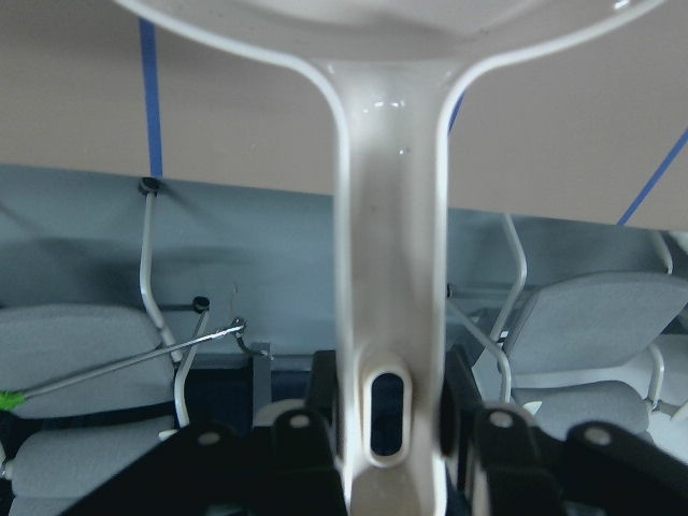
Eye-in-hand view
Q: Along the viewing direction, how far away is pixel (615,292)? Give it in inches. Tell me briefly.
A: Approximately 52.9 in.
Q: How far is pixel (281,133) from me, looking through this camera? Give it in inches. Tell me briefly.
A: Somewhere near 16.2 in.
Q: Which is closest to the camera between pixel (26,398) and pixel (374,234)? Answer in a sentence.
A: The nearer one is pixel (374,234).
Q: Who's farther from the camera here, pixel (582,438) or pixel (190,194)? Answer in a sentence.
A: Pixel (190,194), it's more distant.
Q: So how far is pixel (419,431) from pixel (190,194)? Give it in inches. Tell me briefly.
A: Around 53.4 in, point to point.
